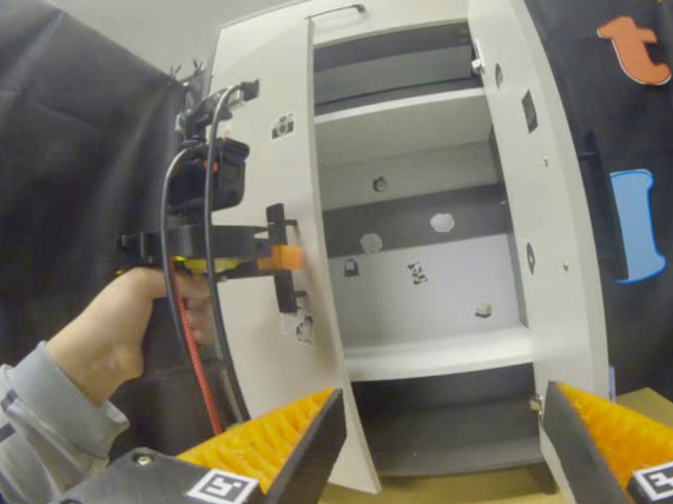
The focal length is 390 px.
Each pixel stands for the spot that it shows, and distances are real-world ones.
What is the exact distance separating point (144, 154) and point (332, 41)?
817 mm

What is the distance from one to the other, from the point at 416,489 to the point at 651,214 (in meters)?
0.827

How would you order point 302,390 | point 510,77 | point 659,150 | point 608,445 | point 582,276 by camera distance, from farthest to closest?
1. point 659,150
2. point 302,390
3. point 510,77
4. point 582,276
5. point 608,445

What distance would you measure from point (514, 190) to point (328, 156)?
426 millimetres

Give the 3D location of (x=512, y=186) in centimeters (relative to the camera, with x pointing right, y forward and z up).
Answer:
(21.8, 42.8, 9.4)

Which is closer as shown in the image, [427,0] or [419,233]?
[427,0]

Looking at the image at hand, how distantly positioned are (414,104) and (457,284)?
0.426 metres

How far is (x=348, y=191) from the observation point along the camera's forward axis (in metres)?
0.821

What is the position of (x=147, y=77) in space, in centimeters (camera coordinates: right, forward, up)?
(-71.9, 107.7, 65.6)

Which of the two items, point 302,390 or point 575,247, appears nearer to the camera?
point 575,247

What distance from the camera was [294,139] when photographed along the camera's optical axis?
0.418m

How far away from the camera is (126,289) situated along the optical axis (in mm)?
268

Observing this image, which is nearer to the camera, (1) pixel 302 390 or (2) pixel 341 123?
(1) pixel 302 390

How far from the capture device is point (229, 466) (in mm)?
95

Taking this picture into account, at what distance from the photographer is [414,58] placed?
2.030 ft

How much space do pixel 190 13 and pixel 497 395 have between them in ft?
7.359

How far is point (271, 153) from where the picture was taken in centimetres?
44.3

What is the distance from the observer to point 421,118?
58.4 centimetres

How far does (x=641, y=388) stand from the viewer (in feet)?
2.110

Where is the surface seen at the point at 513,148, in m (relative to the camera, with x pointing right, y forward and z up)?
(0.198, 0.383, 0.136)

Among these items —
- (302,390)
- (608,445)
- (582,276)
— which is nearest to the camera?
(608,445)

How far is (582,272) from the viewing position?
221 mm

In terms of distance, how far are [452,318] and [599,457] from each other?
711 millimetres
